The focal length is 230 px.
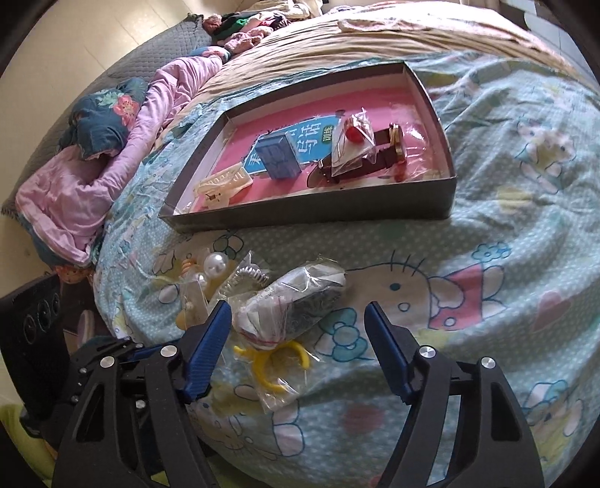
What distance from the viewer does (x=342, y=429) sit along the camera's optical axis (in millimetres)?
103

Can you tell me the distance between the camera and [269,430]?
11.6 cm

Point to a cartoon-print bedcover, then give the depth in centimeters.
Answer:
[488, 226], 12.1 centimeters

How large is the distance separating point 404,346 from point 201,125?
60.8cm

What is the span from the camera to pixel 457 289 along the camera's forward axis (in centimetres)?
11.7

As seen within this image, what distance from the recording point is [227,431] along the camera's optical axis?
0.131m

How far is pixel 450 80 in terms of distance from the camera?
7.64 inches

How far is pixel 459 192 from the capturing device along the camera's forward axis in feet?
0.481

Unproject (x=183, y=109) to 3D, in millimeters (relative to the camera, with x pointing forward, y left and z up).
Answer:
(764, 489, 584)

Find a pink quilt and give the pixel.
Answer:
(75,194)

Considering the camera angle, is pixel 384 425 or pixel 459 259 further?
pixel 459 259

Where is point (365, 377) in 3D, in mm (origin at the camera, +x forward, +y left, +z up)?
(113, -39, -75)

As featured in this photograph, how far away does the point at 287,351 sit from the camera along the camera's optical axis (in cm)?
13.7

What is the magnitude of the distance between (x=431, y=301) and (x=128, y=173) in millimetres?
783

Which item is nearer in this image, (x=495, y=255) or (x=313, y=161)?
(x=495, y=255)

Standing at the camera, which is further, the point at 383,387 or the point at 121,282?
the point at 121,282

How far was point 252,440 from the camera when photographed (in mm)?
119

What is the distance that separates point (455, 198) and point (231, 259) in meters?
0.195

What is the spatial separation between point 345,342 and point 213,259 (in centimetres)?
12.2
